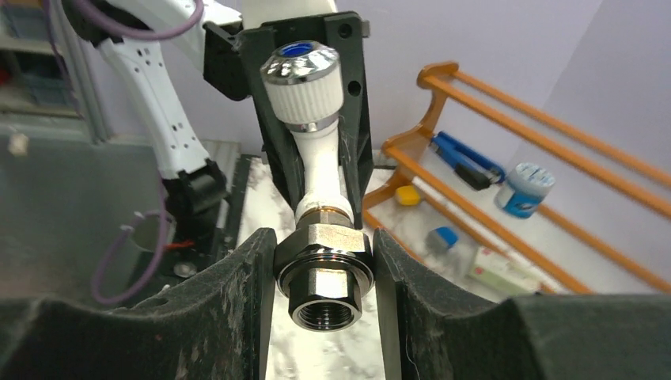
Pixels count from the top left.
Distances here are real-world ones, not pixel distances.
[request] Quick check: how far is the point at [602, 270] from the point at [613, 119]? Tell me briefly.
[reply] Around 35.3 centimetres.
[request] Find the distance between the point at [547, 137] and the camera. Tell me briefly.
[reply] The point at [547, 137] sits about 51.0 centimetres away.
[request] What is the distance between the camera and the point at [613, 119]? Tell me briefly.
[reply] It's roughly 68.4 centimetres from the lens.
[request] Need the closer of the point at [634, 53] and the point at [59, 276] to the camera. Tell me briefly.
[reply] The point at [59, 276], I think.
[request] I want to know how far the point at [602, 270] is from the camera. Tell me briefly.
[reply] I'd estimate 51.1 centimetres.
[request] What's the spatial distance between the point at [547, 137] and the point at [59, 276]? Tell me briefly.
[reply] 75.8 centimetres
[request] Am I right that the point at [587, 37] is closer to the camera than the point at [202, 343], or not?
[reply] No.
